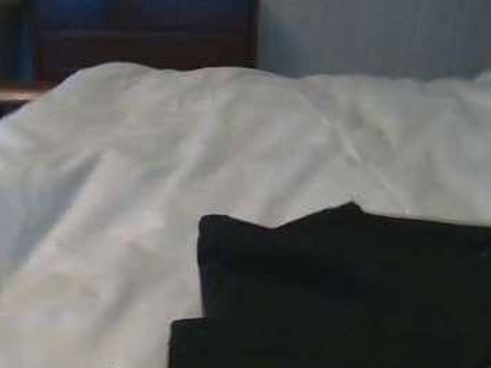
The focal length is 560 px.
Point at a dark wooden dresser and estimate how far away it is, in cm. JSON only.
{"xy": [183, 24], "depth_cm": 273.9}
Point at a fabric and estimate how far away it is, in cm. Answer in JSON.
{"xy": [23, 263], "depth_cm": 42.2}
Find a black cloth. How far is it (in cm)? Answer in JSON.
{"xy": [326, 298], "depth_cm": 33.7}
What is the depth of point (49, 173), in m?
0.517
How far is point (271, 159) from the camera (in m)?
0.620
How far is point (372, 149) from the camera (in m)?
0.676
